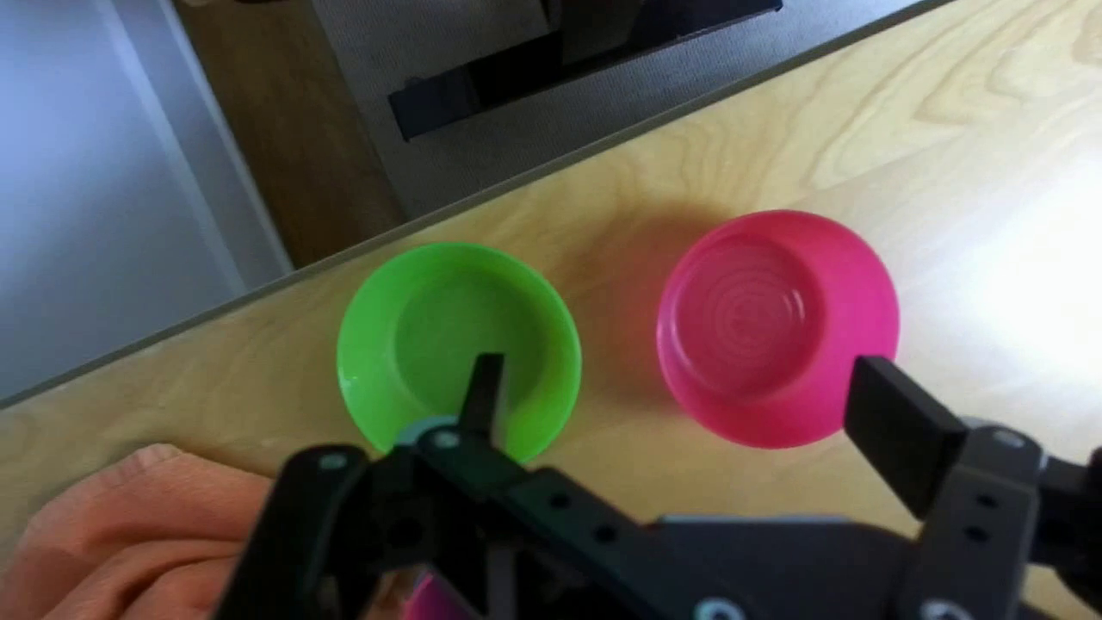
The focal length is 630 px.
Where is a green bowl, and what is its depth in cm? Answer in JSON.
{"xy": [458, 336], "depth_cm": 35.2}
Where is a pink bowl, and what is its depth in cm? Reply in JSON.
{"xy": [749, 319], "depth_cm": 34.5}
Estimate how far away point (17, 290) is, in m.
0.577
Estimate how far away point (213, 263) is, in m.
0.915
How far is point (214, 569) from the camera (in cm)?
34.6
